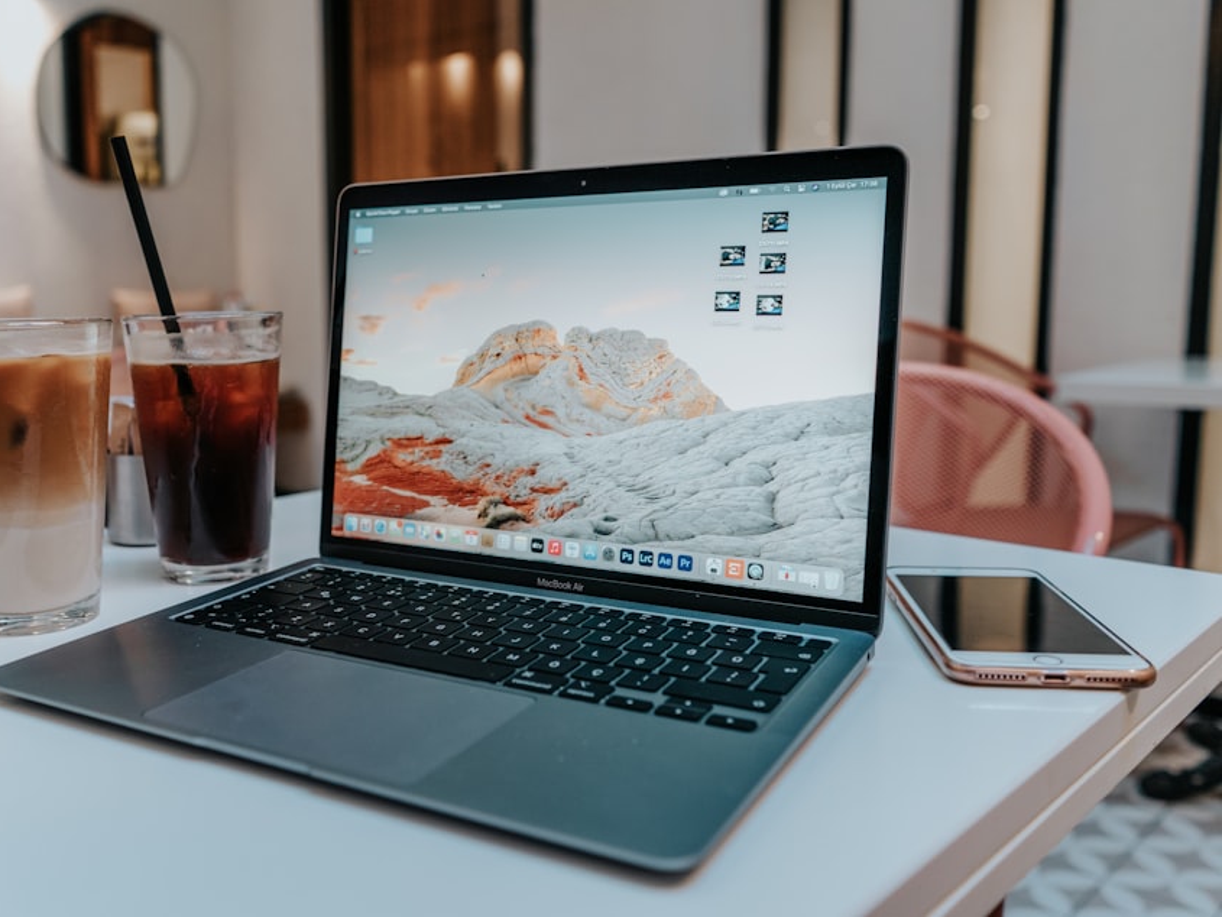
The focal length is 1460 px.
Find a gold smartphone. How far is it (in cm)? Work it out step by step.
Location: (1011, 629)
Endpoints: (893, 592), (1156, 676)
Size in pixels = √((1156 − 893)² + (676 − 592)²) = 276 px
Actual size ≈ 10.4 cm
Distance from the camera = focal length × actual size / size in pixels = 1460 × 10.4 / 276 = 55.0 cm
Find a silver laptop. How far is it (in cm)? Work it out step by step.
Location: (567, 504)
Endpoints: (271, 764), (900, 207)
Size in pixels = √((900 − 271)² + (764 − 207)²) = 840 px
Actual size ≈ 33.0 cm
Distance from the camera = focal length × actual size / size in pixels = 1460 × 33.0 / 840 = 57.4 cm
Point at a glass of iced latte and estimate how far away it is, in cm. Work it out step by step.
Location: (23, 463)
Endpoints: (12, 321), (38, 631)
Size in pixels = √((38 − 12)² + (631 − 321)²) = 311 px
Actual size ≈ 12.1 cm
Distance from the camera = focal length × actual size / size in pixels = 1460 × 12.1 / 311 = 56.8 cm
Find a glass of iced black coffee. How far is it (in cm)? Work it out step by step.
Location: (207, 436)
Endpoints: (201, 314), (216, 580)
Size in pixels = √((216 − 201)² + (580 − 314)²) = 266 px
Actual size ≈ 11.9 cm
Distance from the camera = focal length × actual size / size in pixels = 1460 × 11.9 / 266 = 65.3 cm
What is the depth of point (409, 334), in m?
0.659
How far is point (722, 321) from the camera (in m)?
0.586
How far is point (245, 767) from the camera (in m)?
0.458
